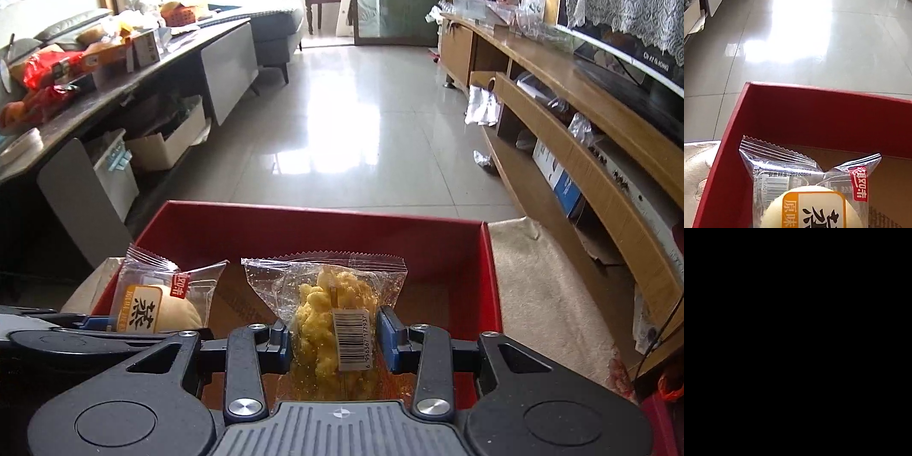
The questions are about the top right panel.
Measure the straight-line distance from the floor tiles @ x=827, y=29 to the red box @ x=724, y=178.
89.6 cm.
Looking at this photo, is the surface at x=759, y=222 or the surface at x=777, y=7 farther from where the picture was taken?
The surface at x=777, y=7.
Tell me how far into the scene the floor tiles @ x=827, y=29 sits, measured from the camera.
96.8 cm.
